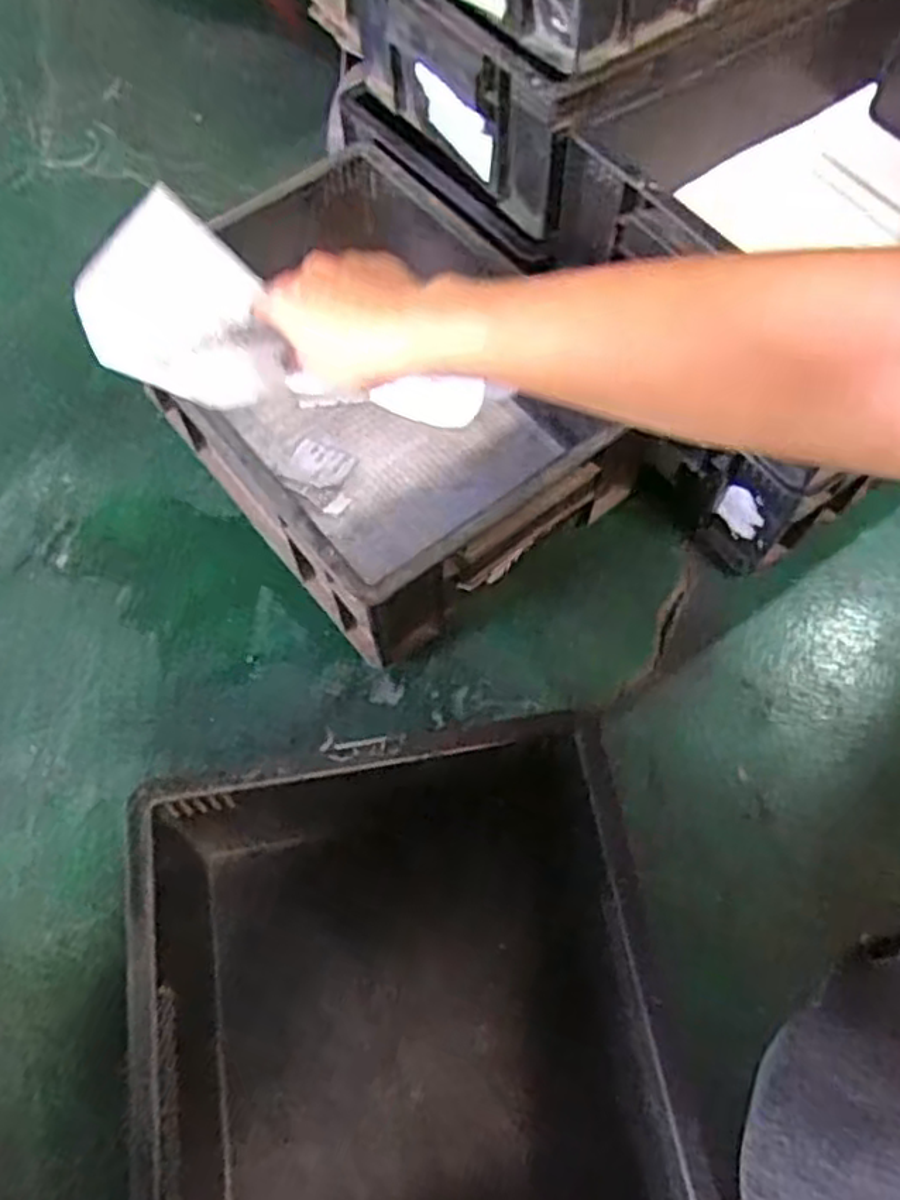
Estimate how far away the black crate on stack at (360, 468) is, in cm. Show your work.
Opposite edges: (218, 215), (512, 564)
Real size ≈ 33.7 cm
Size in the image = sqrt((512 - 218)^2 + (564 - 215)^2) = 456 px
Focal length ≈ 890 px
Distance = focal length * real size / size in the image = 890 * 33.7 / 456 = 65.8 cm
